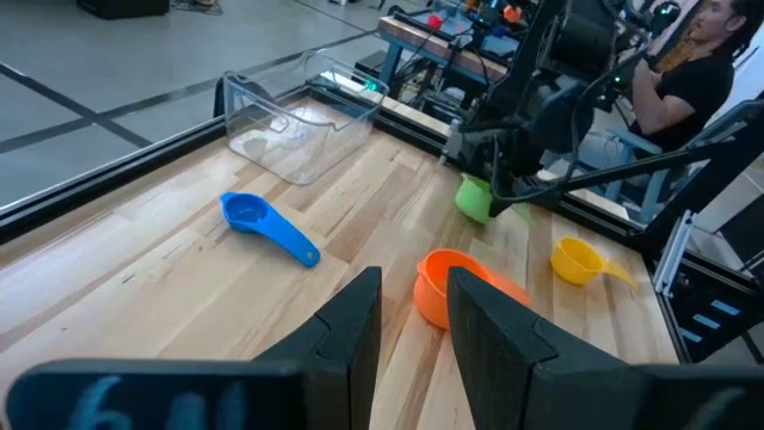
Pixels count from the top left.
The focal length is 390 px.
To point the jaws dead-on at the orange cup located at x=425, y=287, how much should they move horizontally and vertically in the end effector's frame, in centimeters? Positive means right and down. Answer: [+3, +16]
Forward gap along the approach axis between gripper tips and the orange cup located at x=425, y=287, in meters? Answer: 0.28
